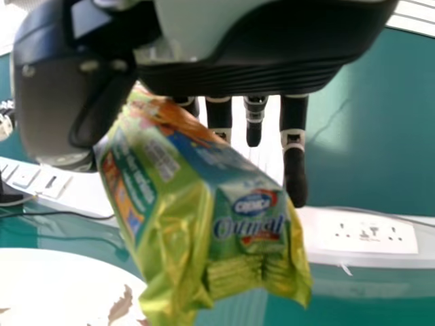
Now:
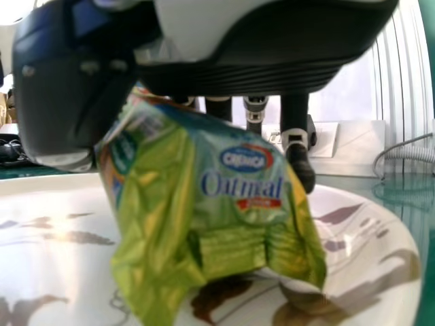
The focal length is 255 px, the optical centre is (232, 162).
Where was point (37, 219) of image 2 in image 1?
out of view
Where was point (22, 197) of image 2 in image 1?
out of view
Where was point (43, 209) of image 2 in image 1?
out of view
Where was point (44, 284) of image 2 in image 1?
out of view
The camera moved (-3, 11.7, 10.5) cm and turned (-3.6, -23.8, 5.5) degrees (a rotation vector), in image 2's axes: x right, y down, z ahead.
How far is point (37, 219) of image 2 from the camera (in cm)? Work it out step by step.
Same point in image 1: out of view, so can't triangulate
Depth: about 12.4 cm
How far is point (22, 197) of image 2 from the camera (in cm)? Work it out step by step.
Same point in image 1: out of view, so can't triangulate
Depth: about 17.8 cm
